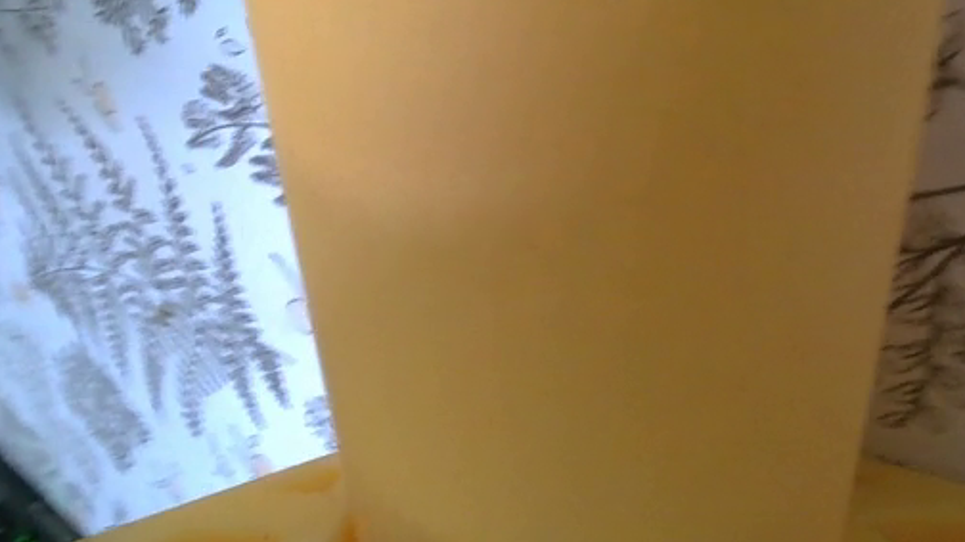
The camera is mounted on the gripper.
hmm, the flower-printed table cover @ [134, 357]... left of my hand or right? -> left
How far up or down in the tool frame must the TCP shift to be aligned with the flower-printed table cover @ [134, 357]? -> Down 6.7 centimeters
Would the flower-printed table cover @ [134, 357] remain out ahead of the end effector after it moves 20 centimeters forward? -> No
